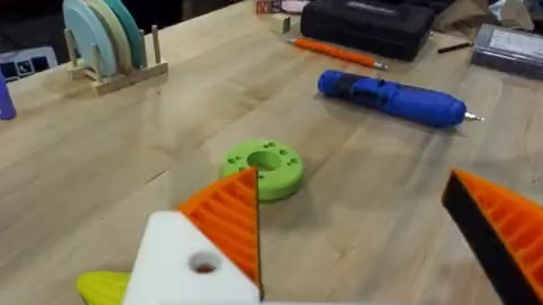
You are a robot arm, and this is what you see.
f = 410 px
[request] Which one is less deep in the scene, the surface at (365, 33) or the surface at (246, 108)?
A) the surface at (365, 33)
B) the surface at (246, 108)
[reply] B
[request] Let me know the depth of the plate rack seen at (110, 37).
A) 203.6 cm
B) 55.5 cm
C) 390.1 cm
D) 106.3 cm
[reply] B
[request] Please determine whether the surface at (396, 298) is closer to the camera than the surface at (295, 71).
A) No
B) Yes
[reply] B
